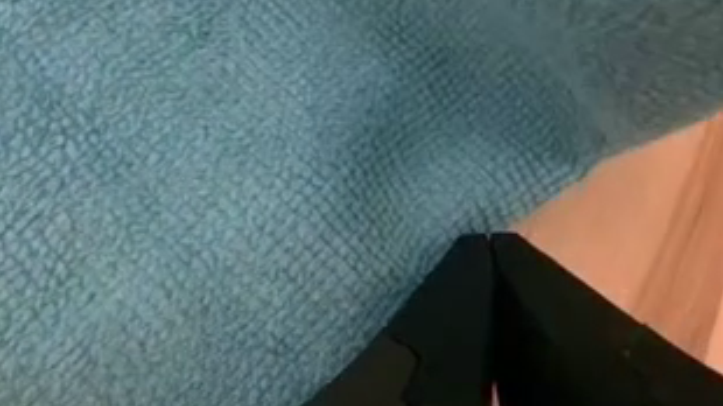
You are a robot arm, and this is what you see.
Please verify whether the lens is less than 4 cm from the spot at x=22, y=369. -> no
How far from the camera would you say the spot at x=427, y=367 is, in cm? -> I'd say 6.8 cm.
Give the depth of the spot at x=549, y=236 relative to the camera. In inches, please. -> Maybe 4.4 in.
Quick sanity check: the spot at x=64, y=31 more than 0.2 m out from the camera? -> no
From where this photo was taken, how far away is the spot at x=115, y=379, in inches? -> That's 3.7 in.
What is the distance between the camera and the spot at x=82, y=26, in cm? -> Around 10.5 cm.
